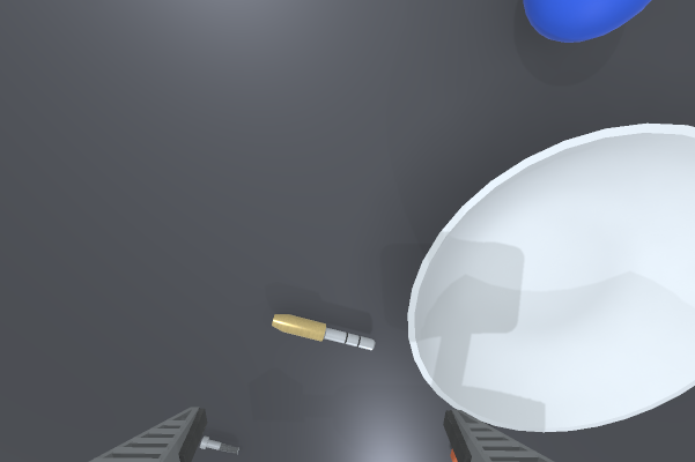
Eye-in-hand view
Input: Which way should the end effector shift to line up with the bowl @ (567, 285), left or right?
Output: Relative to the end effector, the bowl @ (567, 285) falls on the right.
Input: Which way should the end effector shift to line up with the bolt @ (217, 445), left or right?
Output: Relative to the end effector, the bolt @ (217, 445) falls on the left.
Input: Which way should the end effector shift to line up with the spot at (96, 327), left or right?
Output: Relative to the end effector, the spot at (96, 327) falls on the left.
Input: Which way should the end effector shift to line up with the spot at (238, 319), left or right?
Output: Relative to the end effector, the spot at (238, 319) falls on the left.
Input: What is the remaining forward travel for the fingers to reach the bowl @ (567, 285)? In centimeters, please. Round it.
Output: The remaining forward travel before the fingers are even with the bowl @ (567, 285) is 5 cm.
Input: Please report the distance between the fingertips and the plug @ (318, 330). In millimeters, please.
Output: The plug @ (318, 330) sits 52 mm from the gripper's fingertips.
